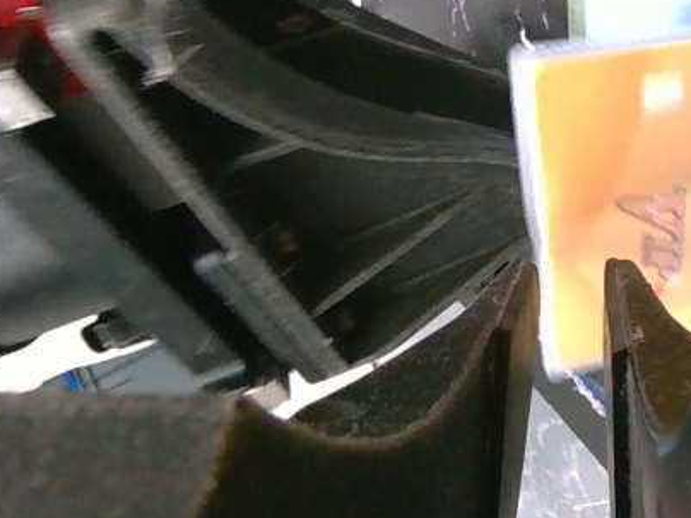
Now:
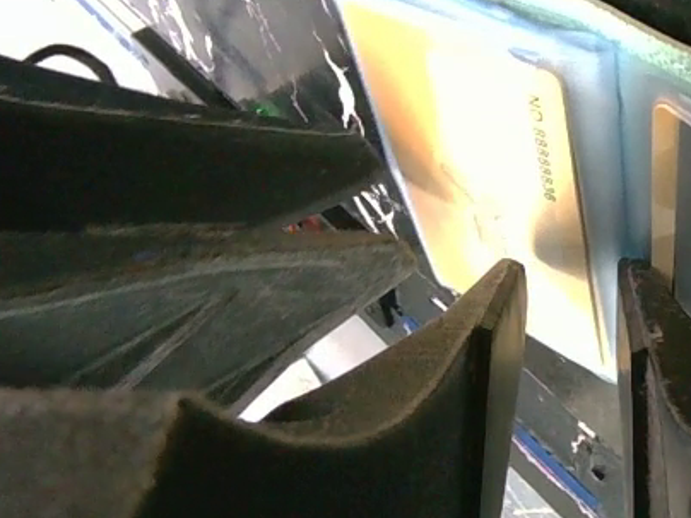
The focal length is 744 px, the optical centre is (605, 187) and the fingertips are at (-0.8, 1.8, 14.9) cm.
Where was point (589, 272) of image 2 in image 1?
out of view
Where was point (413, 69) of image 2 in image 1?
[637, 33]
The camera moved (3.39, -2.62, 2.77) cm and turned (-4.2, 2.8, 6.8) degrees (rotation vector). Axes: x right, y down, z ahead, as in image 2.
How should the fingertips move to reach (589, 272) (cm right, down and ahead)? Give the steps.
Same point in image 1: out of view, so can't triangulate
Depth ~ 15.1 cm
Right of the camera = (x - centre x) * depth / focal length = (589 - 605) * 15.1 / 744 = -0.3 cm
Down from the camera = (y - centre y) * depth / focal length = (272 - 187) * 15.1 / 744 = 1.7 cm
Offset = (right, down, depth) - fingertips = (-0.3, 1.7, 15.1) - (-0.8, 1.8, 14.9) = (0.5, -0.1, 0.2) cm
Would closing now pinch that exact spot? yes
